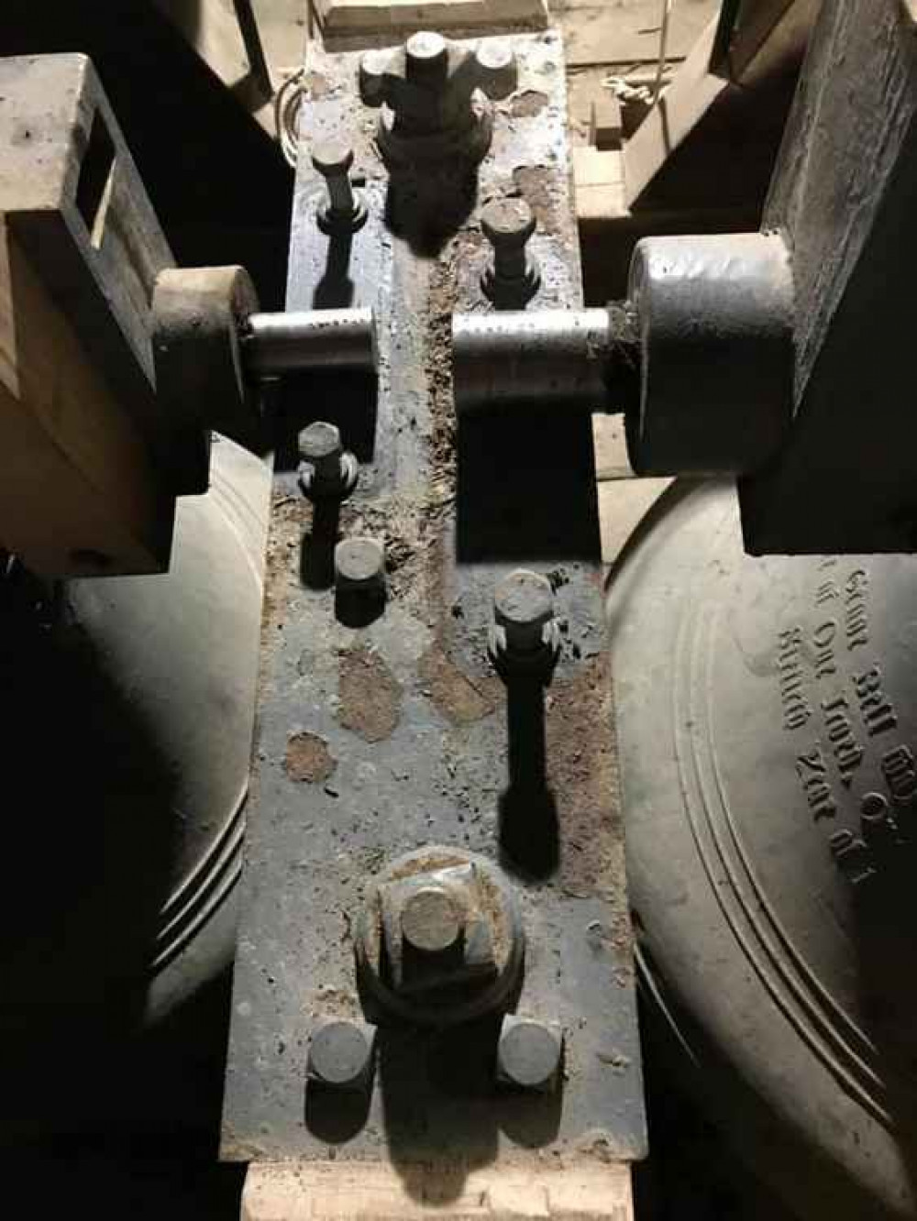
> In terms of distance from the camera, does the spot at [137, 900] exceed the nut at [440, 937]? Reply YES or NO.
YES.
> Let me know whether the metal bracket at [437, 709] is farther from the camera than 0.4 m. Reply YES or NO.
YES.
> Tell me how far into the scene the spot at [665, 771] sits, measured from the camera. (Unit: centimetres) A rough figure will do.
Around 108 cm.
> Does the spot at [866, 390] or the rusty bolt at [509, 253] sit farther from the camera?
The rusty bolt at [509, 253].
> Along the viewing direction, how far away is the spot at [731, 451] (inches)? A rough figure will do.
Around 34 in.
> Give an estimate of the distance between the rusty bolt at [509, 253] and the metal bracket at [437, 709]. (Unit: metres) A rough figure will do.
Around 0.27 m.
